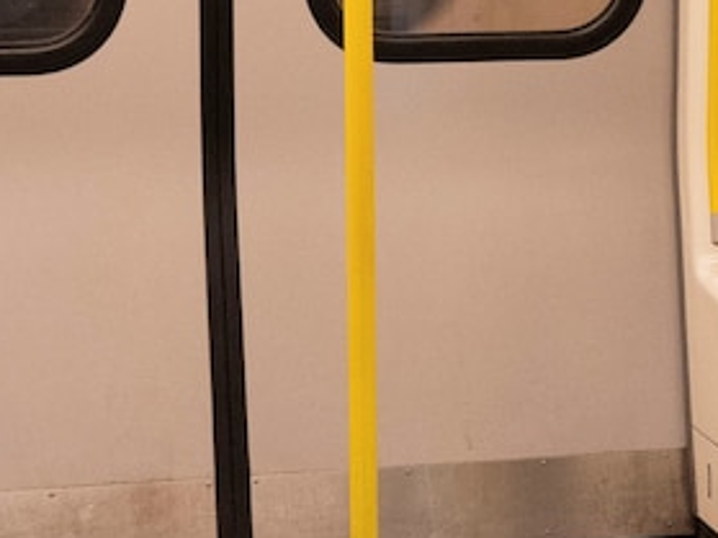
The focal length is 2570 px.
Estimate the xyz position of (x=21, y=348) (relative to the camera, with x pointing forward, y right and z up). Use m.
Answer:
(4.67, -0.59, -0.14)

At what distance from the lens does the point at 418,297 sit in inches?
189

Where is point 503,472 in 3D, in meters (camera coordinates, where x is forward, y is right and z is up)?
(4.85, 0.27, -0.38)

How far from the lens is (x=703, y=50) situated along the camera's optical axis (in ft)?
15.4

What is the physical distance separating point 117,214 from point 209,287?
0.69ft

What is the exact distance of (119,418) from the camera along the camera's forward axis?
15.4 feet

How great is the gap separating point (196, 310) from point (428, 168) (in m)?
0.49

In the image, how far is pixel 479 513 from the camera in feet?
15.9

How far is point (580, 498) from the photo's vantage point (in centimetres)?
487

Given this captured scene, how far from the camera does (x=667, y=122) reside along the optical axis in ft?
15.8

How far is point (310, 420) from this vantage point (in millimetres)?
4741

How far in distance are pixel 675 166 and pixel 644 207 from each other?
99 mm

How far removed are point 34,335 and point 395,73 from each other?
2.62ft

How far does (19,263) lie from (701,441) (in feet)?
4.25

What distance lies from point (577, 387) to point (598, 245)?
271 millimetres

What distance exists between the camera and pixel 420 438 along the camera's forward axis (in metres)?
4.82

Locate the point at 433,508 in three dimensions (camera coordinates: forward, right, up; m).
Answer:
(4.84, 0.14, -0.45)

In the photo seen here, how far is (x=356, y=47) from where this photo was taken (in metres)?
2.83
